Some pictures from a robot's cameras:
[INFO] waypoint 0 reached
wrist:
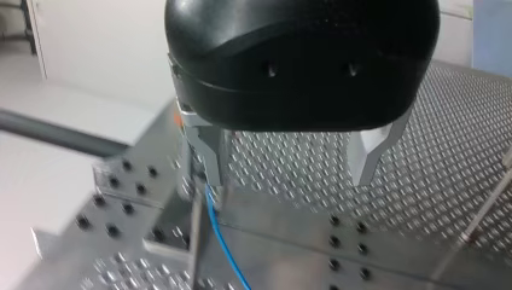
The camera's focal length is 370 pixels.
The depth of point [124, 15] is 150.7 centimetres.
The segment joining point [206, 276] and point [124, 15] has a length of 145.4 centimetres.
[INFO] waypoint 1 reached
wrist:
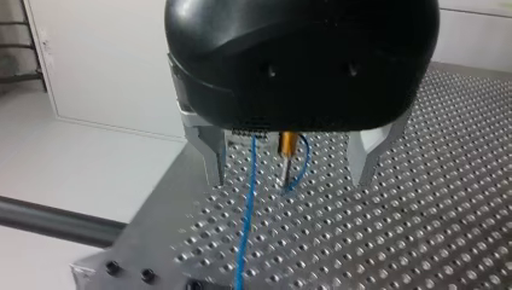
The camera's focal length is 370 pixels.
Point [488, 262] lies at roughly 34.6 centimetres from the camera.
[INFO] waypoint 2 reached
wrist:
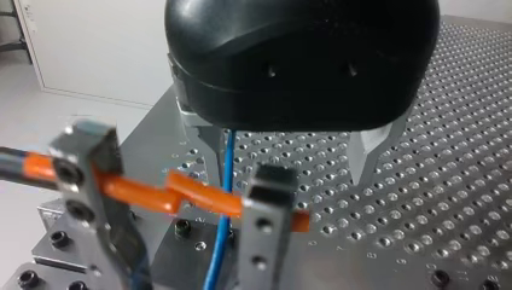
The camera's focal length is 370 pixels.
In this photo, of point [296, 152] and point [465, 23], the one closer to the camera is point [296, 152].
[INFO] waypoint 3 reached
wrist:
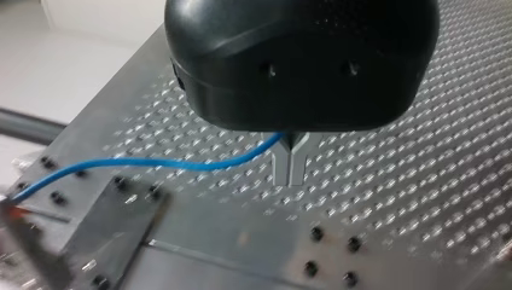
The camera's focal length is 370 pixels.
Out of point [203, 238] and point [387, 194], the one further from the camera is point [387, 194].
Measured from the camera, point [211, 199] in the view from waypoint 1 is 38.2 centimetres away.
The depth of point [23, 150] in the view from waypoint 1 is 151.1 centimetres.
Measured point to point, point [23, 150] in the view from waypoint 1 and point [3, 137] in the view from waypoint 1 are 15.2 centimetres apart.
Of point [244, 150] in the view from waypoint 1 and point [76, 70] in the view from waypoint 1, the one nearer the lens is point [244, 150] in the view from waypoint 1.
